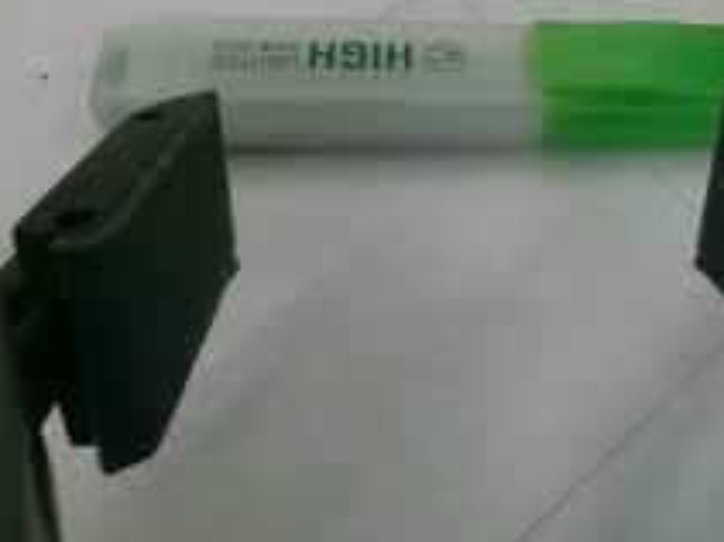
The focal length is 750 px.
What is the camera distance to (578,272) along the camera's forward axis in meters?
0.130

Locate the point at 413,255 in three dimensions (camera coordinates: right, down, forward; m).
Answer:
(0.009, -0.003, 0.133)

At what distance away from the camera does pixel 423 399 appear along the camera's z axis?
0.401 feet

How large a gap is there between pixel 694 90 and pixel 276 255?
0.267 ft

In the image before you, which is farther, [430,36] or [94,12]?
[94,12]

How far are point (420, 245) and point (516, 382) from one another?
0.097ft

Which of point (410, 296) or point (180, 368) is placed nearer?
point (180, 368)

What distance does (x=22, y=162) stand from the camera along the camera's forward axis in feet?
0.476

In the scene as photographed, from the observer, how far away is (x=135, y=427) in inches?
3.35

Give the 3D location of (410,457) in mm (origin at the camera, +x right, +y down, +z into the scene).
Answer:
(8, 29, 119)

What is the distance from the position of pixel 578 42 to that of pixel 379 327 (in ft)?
0.209

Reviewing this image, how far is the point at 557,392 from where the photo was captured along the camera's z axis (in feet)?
0.398

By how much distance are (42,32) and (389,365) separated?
4.04 inches

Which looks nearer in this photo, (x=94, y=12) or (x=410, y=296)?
(x=410, y=296)

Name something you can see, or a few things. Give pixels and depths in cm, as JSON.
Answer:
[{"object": "green highlighter", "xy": [423, 84], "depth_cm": 13.2}]

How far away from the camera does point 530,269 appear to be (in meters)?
0.130

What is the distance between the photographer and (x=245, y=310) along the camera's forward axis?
0.131 metres

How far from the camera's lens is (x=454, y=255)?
0.434 ft
